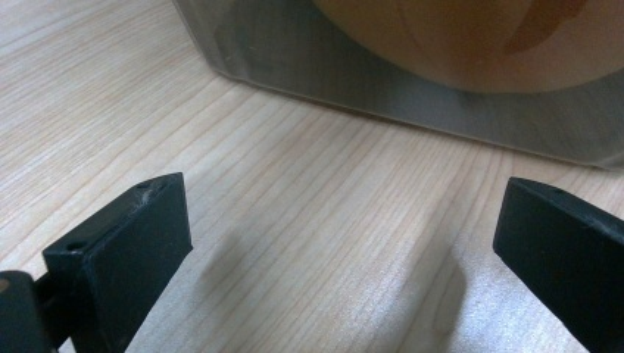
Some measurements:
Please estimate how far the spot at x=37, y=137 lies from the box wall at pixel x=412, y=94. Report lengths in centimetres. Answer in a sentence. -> A string stretched from the spot at x=37, y=137 to the box wall at pixel x=412, y=94 would measure 14.6 centimetres.
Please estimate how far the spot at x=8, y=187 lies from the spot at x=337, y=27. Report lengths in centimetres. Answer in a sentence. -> A string stretched from the spot at x=8, y=187 to the spot at x=337, y=27 would measure 13.1 centimetres.
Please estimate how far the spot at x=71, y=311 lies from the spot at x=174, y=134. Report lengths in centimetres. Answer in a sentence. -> A string stretched from the spot at x=71, y=311 to the spot at x=174, y=134 would measure 8.2 centimetres.
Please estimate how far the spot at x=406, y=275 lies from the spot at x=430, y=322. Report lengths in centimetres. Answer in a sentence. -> A string stretched from the spot at x=406, y=275 to the spot at x=430, y=322 would measure 1.5 centimetres.
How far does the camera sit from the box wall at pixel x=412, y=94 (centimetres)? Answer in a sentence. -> Measured from the camera, the box wall at pixel x=412, y=94 is 11.2 centimetres away.
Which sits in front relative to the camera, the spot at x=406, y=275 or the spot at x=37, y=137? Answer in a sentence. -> In the depth comparison of the spot at x=406, y=275 and the spot at x=37, y=137, the closer one is the spot at x=406, y=275.
